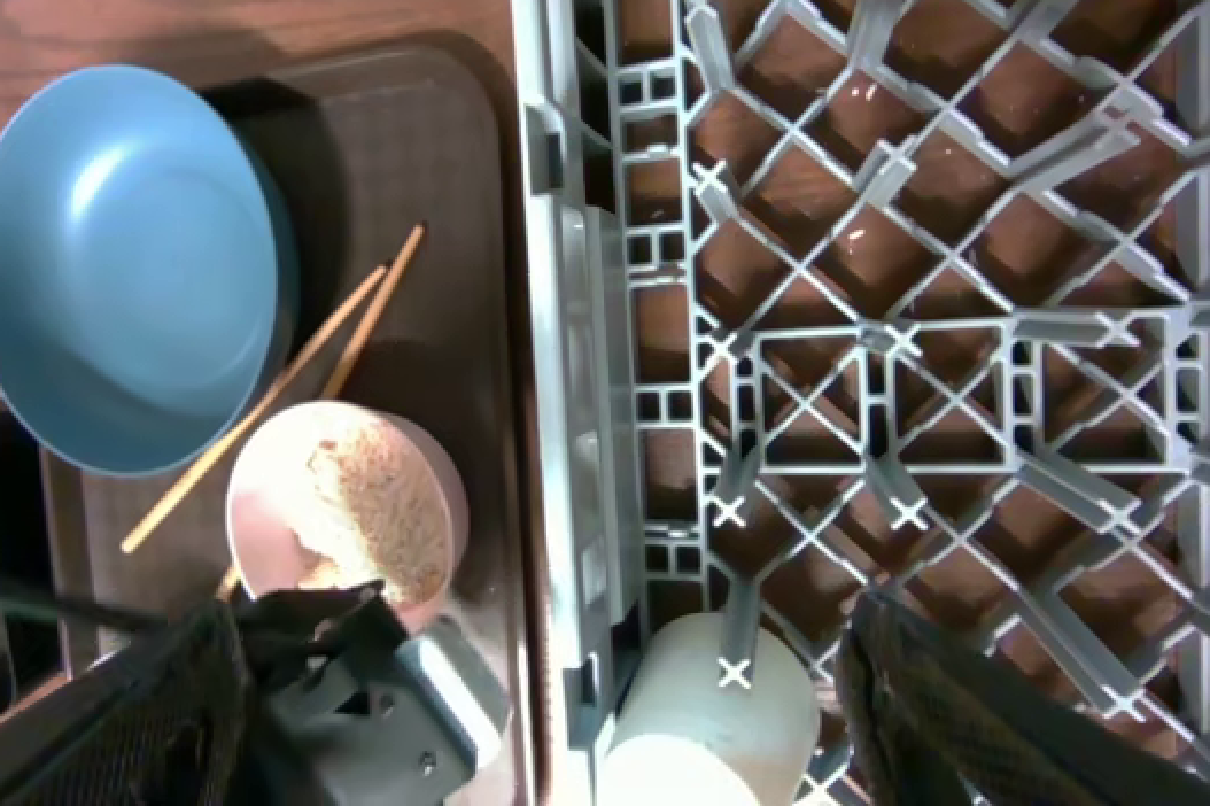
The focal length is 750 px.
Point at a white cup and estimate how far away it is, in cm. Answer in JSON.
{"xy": [710, 745], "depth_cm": 23.8}
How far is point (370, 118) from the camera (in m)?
0.37
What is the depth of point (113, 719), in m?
0.07
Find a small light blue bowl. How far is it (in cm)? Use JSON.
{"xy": [134, 274], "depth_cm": 41.9}
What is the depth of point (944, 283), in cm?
28.3
